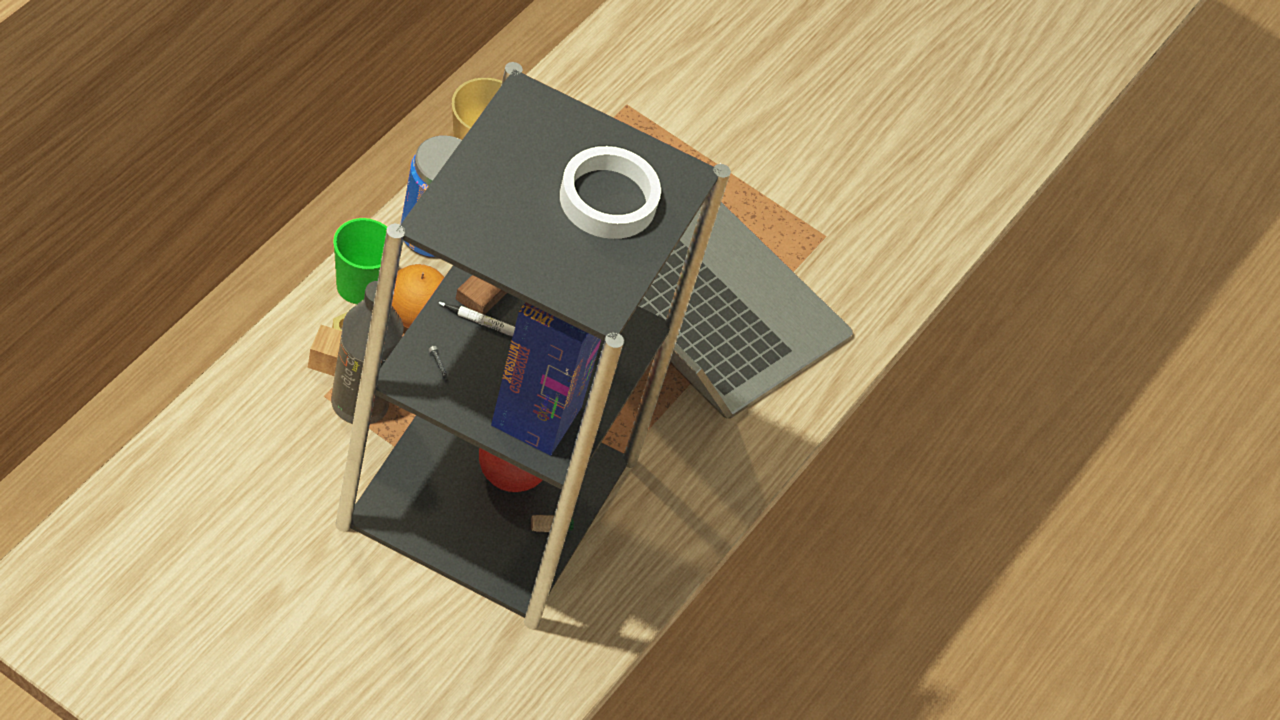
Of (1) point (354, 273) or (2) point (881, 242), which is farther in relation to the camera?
(2) point (881, 242)

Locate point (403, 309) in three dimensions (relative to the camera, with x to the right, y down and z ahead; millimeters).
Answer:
(-268, -57, 3214)

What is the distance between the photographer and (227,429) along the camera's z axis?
3.13 meters

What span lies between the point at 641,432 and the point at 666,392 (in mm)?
138

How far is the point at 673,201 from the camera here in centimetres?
276.1

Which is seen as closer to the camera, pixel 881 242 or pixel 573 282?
pixel 573 282

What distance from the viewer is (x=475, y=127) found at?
2770 millimetres

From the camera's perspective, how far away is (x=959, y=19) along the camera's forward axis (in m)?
3.71

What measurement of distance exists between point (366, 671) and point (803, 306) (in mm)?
728

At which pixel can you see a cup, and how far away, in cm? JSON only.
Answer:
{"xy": [358, 256], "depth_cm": 327.7}

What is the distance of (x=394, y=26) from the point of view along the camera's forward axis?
13.143 ft

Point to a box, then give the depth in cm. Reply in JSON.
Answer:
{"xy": [544, 378], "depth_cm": 278.1}

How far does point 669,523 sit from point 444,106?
4.225ft

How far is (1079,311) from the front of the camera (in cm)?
426.7

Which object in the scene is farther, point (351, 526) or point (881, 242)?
point (881, 242)

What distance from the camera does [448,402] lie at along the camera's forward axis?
2886mm

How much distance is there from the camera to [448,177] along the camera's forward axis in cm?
272.7

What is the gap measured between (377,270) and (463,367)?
331mm

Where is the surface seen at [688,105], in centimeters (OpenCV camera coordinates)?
(6.0, -31.7, 354.0)
